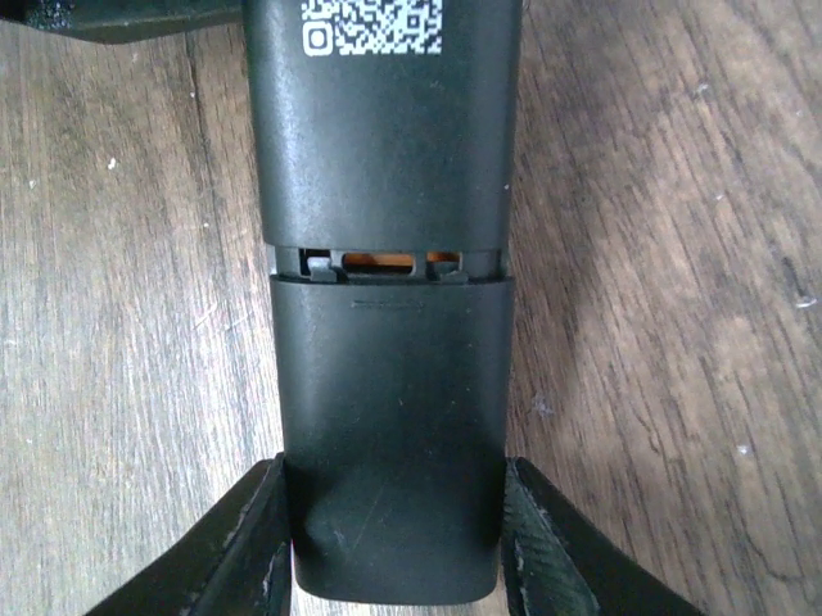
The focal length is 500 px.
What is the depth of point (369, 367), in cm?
8.0
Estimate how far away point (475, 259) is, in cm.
7.9
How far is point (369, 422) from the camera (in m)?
0.082
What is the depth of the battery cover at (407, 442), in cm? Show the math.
Actual size ≈ 3.8 cm
Edges: (286, 441), (504, 443)
Apparent size = √((504 - 286)² + (443 - 441)²) = 218 px
Depth = focal length · actual size / apparent size = 500 · 3.8 / 218 = 8.7 cm
